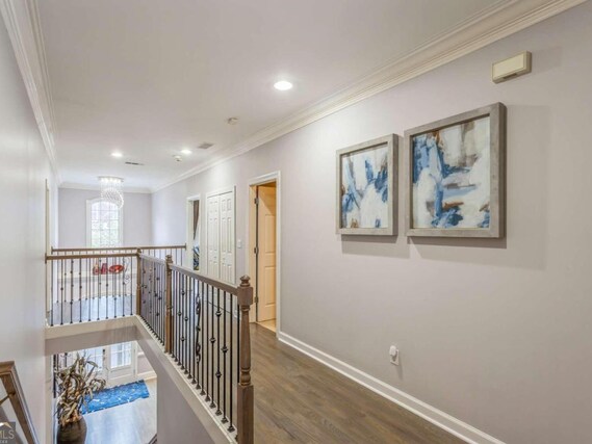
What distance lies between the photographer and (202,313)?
9.22 ft

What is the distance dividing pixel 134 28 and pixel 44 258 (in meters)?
3.27

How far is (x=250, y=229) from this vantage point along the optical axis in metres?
4.59

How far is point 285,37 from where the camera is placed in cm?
224

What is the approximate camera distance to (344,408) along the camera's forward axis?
8.17ft

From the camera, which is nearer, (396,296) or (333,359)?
(396,296)

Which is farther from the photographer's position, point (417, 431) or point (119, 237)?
point (119, 237)

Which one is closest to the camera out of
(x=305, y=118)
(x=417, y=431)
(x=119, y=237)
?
(x=417, y=431)

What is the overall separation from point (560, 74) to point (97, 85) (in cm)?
337

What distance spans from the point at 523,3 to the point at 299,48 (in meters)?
1.31

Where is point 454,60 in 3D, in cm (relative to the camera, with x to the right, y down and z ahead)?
(105, -107, 227)

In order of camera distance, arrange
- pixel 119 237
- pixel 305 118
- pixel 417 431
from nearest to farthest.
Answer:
pixel 417 431 < pixel 305 118 < pixel 119 237

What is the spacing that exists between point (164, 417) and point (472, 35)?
14.0 ft

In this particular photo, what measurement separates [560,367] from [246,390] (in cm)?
167

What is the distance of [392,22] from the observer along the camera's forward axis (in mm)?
2092

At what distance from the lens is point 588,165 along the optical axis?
1.70 m

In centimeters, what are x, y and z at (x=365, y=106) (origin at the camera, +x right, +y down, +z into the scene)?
(59, -99, 289)

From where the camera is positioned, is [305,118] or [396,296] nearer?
[396,296]

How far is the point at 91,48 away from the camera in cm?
231

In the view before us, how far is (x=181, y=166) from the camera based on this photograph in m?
6.54

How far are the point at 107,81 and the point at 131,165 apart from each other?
3.92 m

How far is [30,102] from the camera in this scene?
8.94ft

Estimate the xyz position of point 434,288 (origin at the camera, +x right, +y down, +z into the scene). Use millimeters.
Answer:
(960, 464, 2368)
